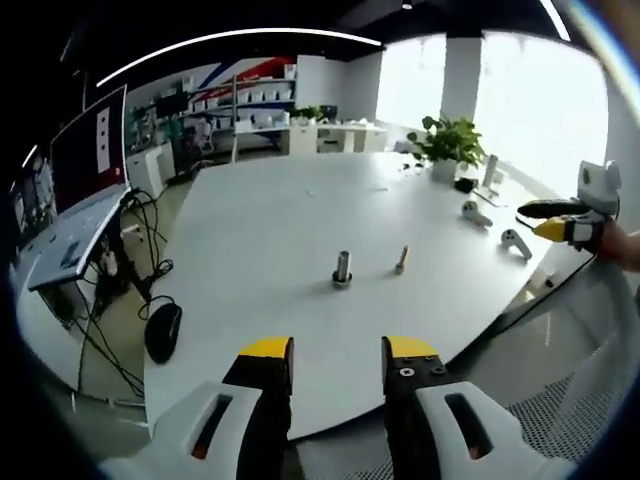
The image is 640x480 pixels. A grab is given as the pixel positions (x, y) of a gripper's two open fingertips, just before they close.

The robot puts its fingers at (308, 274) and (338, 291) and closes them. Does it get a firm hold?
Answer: No

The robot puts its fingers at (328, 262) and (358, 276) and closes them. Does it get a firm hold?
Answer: Yes

